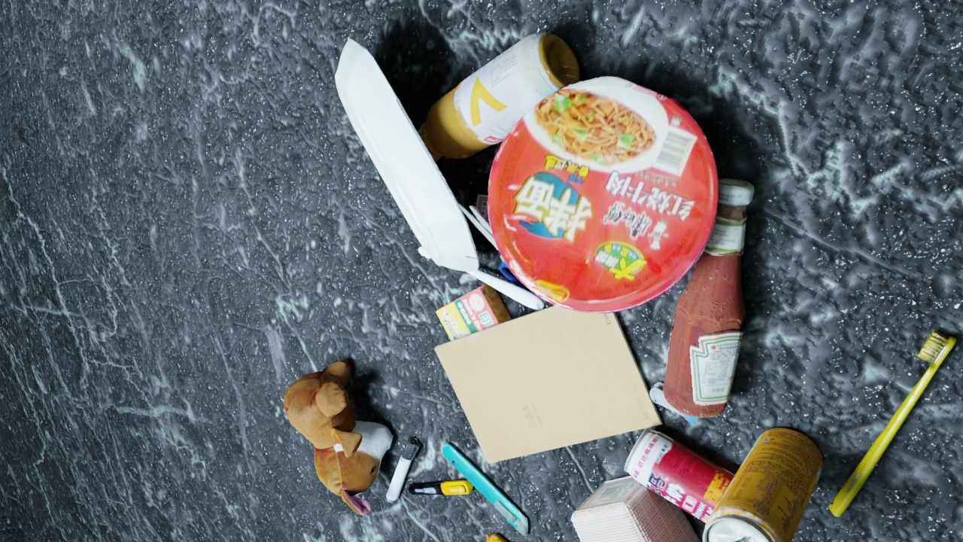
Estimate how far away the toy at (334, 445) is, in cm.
94.8
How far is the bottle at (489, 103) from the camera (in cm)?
65.9
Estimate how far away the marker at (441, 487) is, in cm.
92.7
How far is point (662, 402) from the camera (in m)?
0.649
